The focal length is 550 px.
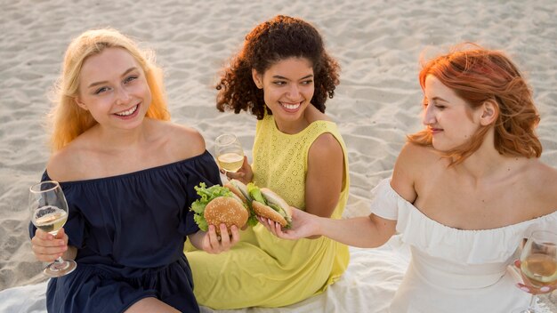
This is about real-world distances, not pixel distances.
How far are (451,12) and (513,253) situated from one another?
6260 millimetres

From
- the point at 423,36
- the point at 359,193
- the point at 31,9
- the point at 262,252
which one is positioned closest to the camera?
the point at 262,252

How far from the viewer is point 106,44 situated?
3029 mm

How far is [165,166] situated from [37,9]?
7304mm

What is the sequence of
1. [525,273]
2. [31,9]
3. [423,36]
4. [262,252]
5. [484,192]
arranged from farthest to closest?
[31,9]
[423,36]
[262,252]
[484,192]
[525,273]

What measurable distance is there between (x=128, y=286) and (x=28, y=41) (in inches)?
240

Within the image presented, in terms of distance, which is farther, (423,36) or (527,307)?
(423,36)

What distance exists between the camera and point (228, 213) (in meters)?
2.82

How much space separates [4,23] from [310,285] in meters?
7.31

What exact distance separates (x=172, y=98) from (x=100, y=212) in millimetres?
3671

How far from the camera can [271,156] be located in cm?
362

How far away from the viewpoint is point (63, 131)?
131 inches

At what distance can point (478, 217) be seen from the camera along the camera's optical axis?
113 inches

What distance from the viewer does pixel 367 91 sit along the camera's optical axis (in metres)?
6.58

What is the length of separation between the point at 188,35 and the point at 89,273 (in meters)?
5.58

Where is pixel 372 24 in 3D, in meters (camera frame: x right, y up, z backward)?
(1.39, 1.96, -8.19)

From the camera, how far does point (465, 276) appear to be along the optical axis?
9.69 ft

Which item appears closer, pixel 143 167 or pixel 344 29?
pixel 143 167

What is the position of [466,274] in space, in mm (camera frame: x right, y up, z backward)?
(1005, -630, -2949)

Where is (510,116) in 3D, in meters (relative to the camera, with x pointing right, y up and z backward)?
(1.11, 0.19, -2.65)

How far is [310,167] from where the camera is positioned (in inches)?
133

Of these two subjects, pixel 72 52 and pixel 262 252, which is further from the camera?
pixel 262 252

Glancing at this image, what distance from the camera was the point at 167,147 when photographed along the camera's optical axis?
3.28 meters
